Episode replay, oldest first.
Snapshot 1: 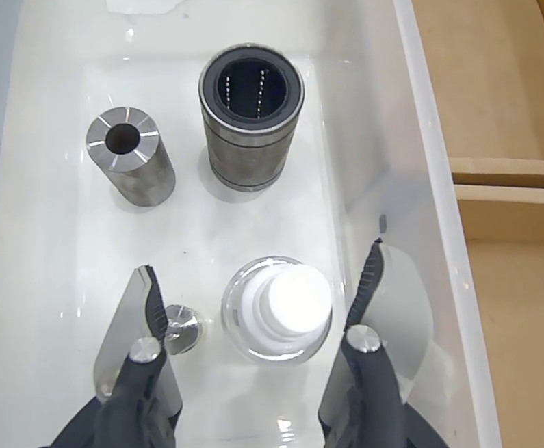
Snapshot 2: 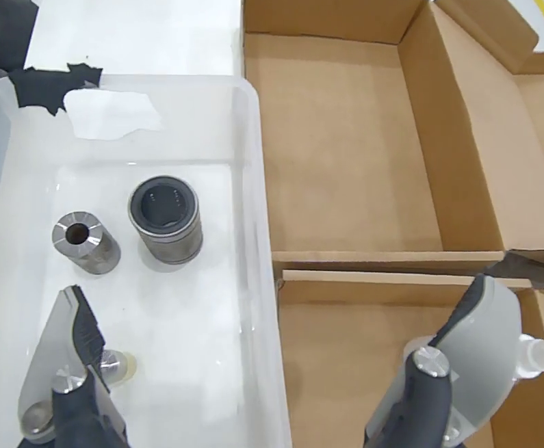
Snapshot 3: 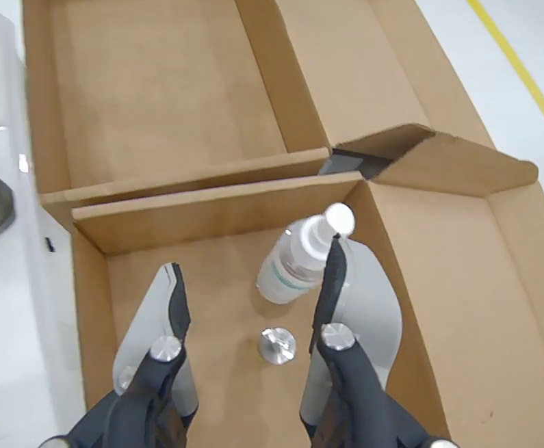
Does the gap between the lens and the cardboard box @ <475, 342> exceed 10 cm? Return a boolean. True
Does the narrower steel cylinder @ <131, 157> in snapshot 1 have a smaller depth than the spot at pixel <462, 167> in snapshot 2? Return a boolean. True
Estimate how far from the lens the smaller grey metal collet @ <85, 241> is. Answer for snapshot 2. 24.6 cm
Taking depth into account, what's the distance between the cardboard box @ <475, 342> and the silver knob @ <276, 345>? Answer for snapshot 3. 16.3 cm
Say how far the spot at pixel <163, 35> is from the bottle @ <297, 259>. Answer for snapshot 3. 31.4 cm
